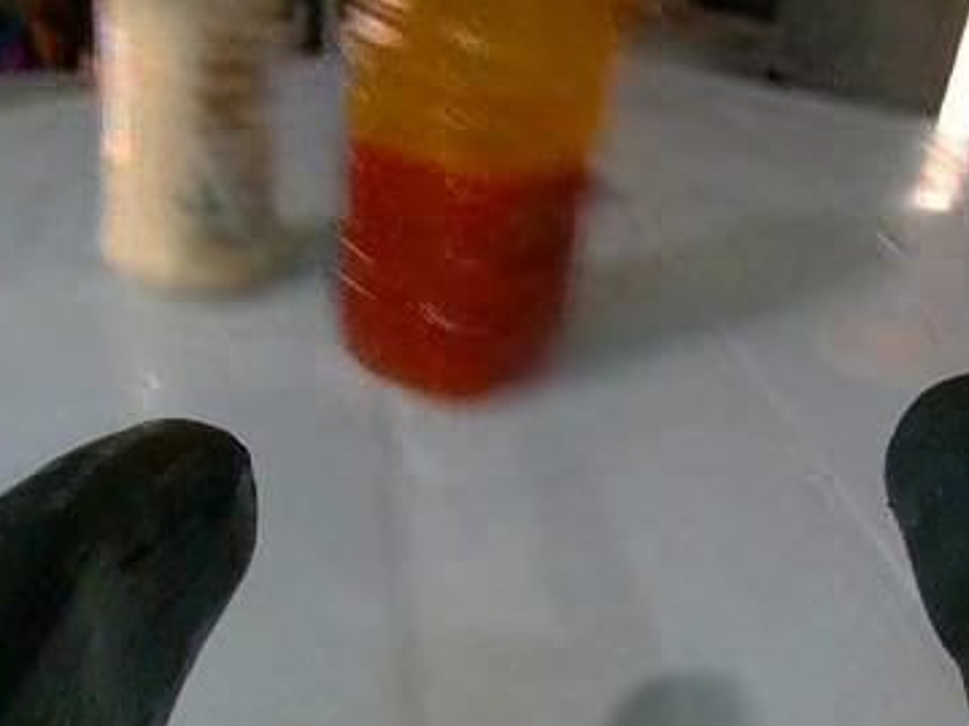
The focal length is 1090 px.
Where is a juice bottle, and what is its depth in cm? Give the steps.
Position in the image: (473, 71)
Edges: (349, 82), (605, 94)
Apparent size = √((605 - 349)² + (94 - 82)²) = 256 px
Real size ≈ 5.6 cm
Distance = focal length × real size / apparent size = 1090 × 5.6 / 256 = 23.8 cm
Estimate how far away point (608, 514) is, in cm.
26.7
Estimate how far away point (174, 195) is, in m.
0.287
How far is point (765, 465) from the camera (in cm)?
29.6
